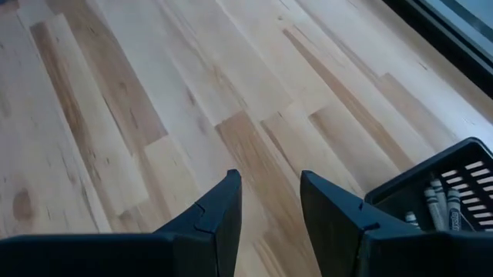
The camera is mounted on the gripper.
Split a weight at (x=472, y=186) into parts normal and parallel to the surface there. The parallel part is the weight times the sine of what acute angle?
78 degrees.
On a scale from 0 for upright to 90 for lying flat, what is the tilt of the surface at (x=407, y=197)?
88 degrees.
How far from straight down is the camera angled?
20 degrees.
